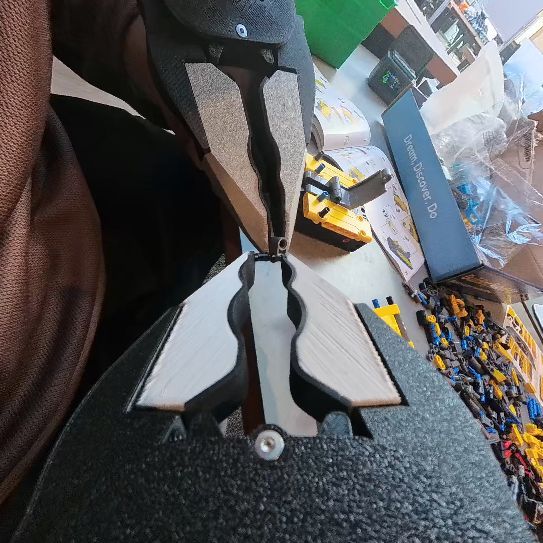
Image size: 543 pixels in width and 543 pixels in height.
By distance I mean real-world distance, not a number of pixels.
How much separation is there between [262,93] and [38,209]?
0.441 feet

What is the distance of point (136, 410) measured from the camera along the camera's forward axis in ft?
0.197

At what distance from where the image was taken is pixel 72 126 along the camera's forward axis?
0.827ft

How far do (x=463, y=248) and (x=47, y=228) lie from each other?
381 millimetres

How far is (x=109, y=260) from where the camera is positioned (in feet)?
0.787

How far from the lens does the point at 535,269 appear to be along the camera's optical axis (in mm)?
414

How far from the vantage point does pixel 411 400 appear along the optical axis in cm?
6.3

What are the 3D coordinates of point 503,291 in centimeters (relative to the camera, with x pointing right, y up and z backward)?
(33.0, -3.1, -36.2)

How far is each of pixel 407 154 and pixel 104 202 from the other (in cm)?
41.0

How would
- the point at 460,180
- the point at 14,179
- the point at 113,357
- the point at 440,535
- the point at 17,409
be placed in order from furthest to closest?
the point at 460,180 > the point at 113,357 > the point at 17,409 > the point at 14,179 > the point at 440,535

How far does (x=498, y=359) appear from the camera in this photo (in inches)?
12.77

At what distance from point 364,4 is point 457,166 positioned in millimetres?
258

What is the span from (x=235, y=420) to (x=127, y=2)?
0.946 feet

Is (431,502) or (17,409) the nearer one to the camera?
(431,502)

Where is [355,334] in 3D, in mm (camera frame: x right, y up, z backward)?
(28, -21, -83)

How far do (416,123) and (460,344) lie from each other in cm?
32.0

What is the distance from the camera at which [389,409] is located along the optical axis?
0.201 ft

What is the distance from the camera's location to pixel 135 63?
17.1cm

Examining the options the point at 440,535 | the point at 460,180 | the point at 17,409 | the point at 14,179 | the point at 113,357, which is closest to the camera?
the point at 440,535

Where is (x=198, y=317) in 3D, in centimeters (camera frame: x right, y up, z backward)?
(-2.6, -1.7, -9.0)

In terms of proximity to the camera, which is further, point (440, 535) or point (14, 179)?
point (14, 179)

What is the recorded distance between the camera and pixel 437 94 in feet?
1.091

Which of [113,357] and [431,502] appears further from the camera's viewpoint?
[113,357]
